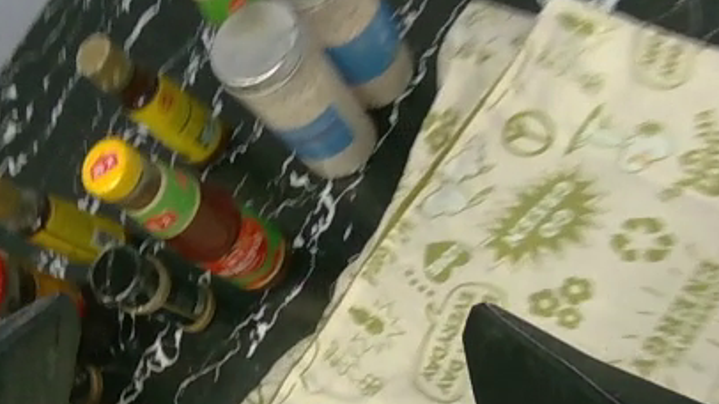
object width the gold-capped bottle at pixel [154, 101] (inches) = 1.6
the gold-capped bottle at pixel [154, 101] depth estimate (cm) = 49.7
